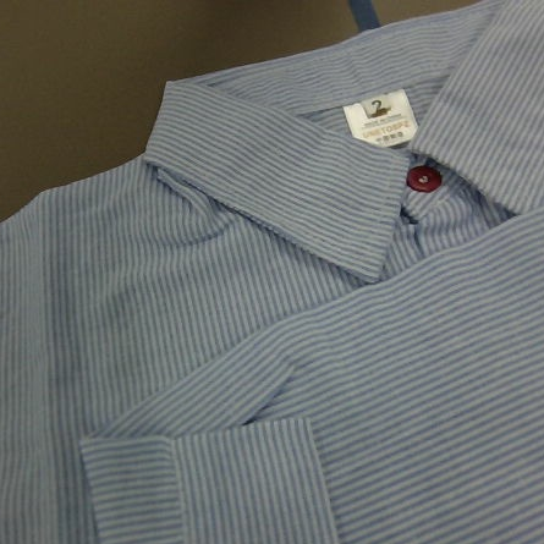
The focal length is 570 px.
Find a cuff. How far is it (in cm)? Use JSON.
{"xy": [231, 504], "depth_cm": 17.3}
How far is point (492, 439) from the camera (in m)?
0.170
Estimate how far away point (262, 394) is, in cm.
18.7
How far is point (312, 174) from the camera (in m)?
0.220
